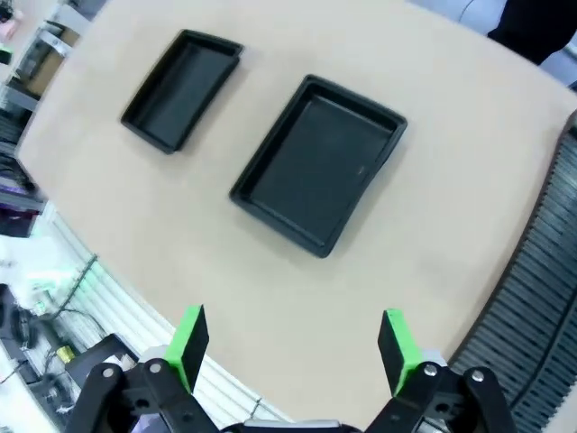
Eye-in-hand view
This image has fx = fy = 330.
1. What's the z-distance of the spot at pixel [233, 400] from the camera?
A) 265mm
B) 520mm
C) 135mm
B
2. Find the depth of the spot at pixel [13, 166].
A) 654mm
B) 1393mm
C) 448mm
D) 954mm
B
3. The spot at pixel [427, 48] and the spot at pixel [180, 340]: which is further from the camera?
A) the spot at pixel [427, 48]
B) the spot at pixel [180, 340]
A
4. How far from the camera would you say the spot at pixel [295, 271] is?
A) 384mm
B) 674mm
A
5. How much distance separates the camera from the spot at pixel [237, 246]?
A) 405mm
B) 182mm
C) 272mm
A
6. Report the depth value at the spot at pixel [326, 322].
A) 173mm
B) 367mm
B
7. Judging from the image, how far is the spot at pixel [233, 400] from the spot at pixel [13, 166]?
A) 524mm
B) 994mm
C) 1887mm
C
